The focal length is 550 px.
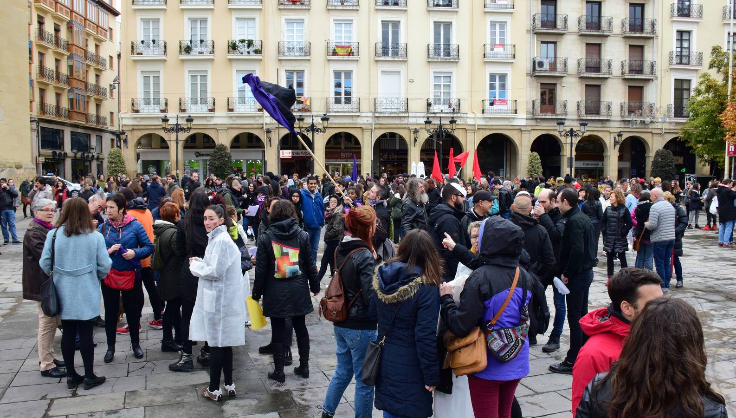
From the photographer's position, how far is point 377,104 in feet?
105

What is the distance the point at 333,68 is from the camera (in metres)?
31.5

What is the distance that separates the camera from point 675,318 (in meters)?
1.86

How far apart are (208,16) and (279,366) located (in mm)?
29801

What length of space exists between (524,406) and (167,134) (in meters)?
31.0

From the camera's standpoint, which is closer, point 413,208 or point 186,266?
point 186,266

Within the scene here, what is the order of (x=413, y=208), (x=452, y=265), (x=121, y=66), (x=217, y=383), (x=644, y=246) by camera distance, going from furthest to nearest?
(x=121, y=66), (x=644, y=246), (x=413, y=208), (x=452, y=265), (x=217, y=383)

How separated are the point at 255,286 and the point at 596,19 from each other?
113 feet

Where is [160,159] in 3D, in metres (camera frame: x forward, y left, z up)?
(35.25, 13.37, 3.19)

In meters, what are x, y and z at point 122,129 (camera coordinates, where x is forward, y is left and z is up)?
(31.36, 14.07, 4.54)

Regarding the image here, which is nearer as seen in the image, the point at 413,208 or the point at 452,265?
the point at 452,265

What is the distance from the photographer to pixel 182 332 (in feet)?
18.4

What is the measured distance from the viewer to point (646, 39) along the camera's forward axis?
34.0 metres

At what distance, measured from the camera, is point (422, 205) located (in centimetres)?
798

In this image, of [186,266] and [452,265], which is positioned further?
[452,265]

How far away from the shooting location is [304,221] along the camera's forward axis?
10969mm

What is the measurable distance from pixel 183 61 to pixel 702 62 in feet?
103

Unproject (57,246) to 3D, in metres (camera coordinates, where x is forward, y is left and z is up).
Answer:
(4.98, 2.83, -0.34)

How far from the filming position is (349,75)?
31734 mm

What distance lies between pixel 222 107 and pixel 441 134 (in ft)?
45.9

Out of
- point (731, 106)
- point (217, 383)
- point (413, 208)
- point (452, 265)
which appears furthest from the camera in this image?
point (731, 106)

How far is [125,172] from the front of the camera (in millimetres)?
31656

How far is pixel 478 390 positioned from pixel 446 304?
599 millimetres
